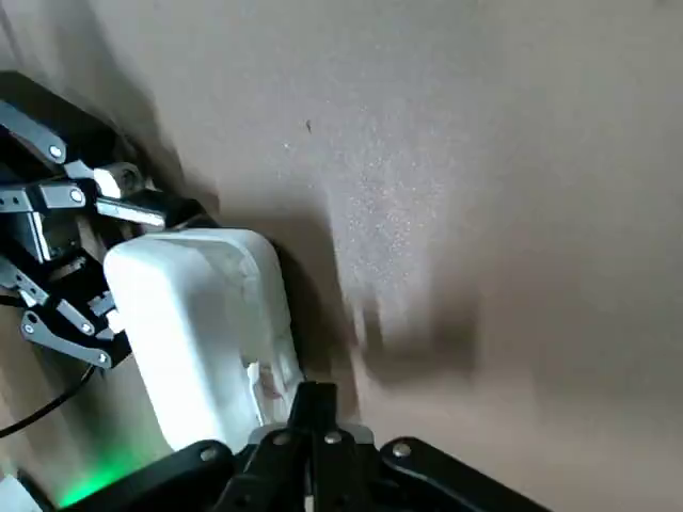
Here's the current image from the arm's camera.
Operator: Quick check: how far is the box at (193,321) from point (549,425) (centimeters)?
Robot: 12.5
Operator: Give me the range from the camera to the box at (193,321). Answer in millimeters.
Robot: 147
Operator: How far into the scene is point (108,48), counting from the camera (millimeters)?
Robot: 182
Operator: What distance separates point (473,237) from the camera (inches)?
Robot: 4.9
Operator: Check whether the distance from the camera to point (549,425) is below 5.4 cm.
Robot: no
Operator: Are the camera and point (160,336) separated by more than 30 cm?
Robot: no
